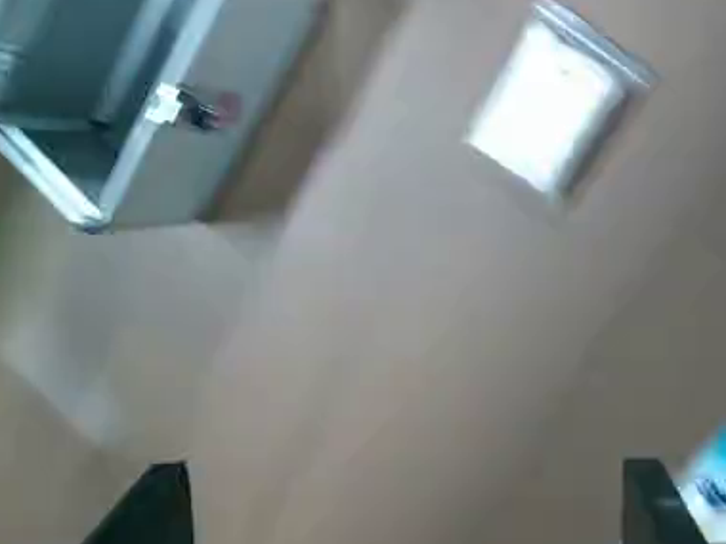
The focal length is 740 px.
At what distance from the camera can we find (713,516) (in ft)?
1.604

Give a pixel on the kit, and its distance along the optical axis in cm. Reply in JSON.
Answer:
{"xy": [107, 83], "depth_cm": 70.0}

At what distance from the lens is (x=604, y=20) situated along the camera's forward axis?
1.596 ft

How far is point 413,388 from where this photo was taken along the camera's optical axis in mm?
602

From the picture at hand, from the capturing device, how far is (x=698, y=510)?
0.495 meters

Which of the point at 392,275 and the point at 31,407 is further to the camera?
the point at 31,407

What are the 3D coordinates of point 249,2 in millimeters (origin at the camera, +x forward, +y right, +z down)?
(529, -81, -194)

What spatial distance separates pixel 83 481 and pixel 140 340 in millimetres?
175

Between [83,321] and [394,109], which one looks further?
[83,321]

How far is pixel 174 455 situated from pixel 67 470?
0.151 m

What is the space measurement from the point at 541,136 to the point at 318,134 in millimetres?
197

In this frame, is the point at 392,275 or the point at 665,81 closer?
the point at 665,81

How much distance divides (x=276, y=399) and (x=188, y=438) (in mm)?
112

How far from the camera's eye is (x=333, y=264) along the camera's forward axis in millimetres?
625

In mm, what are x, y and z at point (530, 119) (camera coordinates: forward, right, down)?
(510, 119, -109)

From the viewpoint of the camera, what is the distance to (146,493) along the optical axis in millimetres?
132

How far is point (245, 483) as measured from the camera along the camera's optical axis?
70.1cm

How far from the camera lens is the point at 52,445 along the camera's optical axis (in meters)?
0.826
